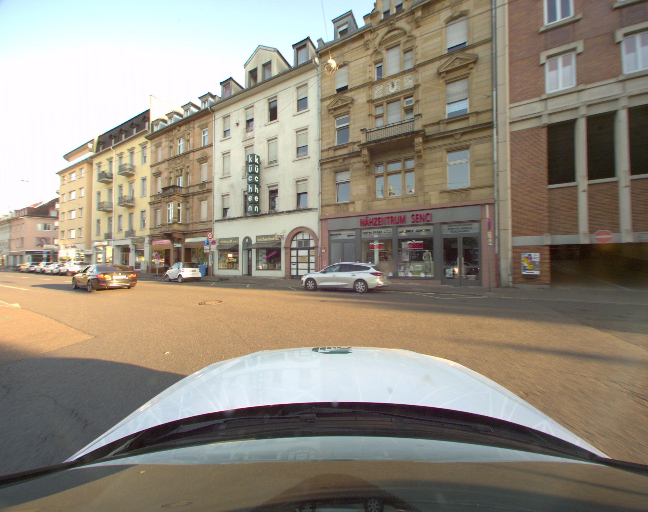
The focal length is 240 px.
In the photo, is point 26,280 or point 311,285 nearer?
point 311,285

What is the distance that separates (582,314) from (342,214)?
1246 cm

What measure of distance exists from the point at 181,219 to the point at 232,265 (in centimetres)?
757

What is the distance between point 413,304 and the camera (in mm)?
7950

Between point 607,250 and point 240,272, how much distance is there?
112ft

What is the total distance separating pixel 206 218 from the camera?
23529mm

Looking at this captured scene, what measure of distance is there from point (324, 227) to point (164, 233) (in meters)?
18.0

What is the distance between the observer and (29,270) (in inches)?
1388

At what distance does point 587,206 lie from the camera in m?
11.3

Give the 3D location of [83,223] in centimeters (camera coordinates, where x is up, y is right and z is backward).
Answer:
(476, -3776, -3742)

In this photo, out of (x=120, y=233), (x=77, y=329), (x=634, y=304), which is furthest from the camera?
(x=120, y=233)

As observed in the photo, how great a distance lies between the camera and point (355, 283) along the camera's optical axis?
1159cm

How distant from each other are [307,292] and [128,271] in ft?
31.4

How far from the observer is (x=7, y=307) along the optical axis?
8.75 metres

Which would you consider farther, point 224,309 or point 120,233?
point 120,233

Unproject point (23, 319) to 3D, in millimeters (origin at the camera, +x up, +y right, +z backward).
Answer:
(-1801, -8507, -6772)

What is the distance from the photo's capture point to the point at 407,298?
9.37m

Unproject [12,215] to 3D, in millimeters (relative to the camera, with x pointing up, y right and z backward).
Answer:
(9693, -79003, -60626)

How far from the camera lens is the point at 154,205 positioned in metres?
28.0

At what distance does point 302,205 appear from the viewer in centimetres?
2016

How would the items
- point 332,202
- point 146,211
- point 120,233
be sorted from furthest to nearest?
point 120,233, point 146,211, point 332,202

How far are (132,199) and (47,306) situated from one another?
88.5 feet

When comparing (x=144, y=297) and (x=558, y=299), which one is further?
(x=144, y=297)
